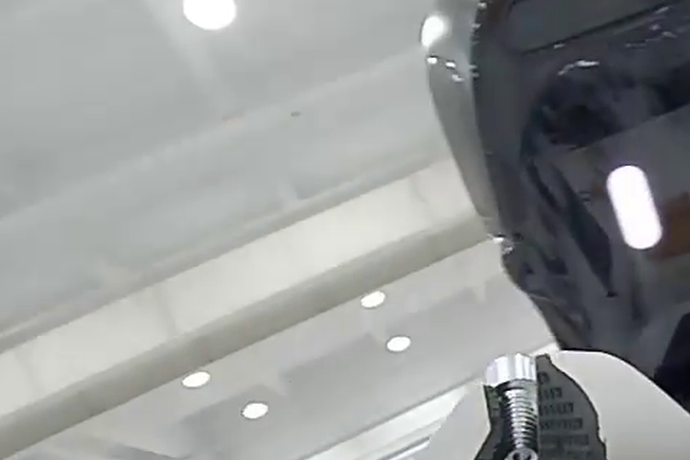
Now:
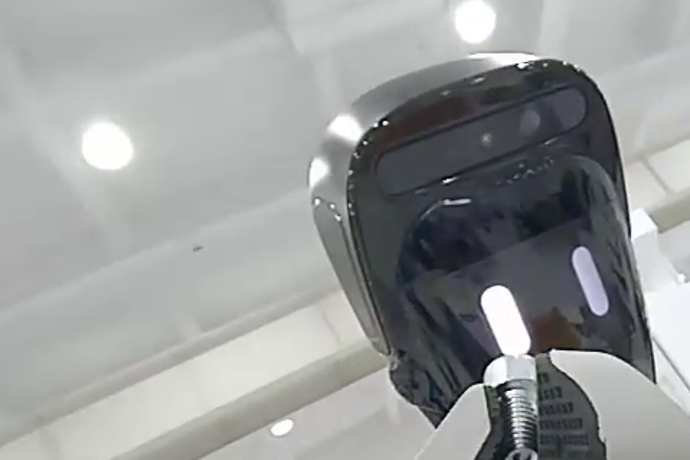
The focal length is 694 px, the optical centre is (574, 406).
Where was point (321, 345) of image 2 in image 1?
[415, 219]
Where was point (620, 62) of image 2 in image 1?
out of view
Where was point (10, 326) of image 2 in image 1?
[124, 184]
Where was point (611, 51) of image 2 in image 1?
out of view
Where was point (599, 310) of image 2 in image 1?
out of view
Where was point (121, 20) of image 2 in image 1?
out of view
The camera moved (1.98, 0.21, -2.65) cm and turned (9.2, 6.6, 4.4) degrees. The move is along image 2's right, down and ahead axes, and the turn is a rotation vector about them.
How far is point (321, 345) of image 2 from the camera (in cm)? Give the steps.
Match in image 1: (415, 219)
Lens distortion: small
Corrected for the turn = (415, 219) rotated by (-9.2, -6.6, -4.4) degrees = (324, 346)
Shift in x = 324 - 321 = 3 px, too small to triangulate
Estimated depth ≈ 501.6 cm
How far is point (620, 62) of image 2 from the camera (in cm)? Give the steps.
Match in image 1: out of view, so can't triangulate
Estimated depth ≈ 520.6 cm
